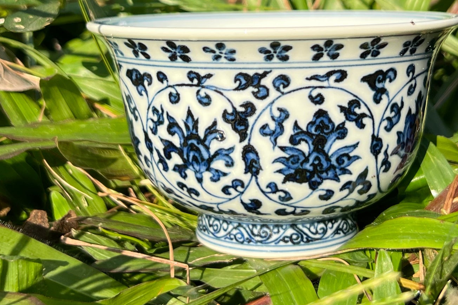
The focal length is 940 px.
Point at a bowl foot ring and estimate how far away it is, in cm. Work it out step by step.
Location: (275, 236)
Opposite edges: (197, 236), (352, 236)
Apparent size = 352 - 197 = 155 px
Real size ≈ 3.8 cm
Distance = focal length * real size / apparent size = 940 * 3.8 / 155 = 23.0 cm
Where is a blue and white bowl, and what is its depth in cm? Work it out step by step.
Location: (276, 117)
Opposite edges: (130, 120), (425, 108)
Apparent size = sqrt((425 - 130)^2 + (120 - 108)^2) = 295 px
Real size ≈ 6.7 cm
Distance = focal length * real size / apparent size = 940 * 6.7 / 295 = 21.3 cm
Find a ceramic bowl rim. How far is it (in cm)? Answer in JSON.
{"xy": [275, 27], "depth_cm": 23.0}
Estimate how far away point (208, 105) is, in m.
0.210
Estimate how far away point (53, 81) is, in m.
0.249
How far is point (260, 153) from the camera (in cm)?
21.0
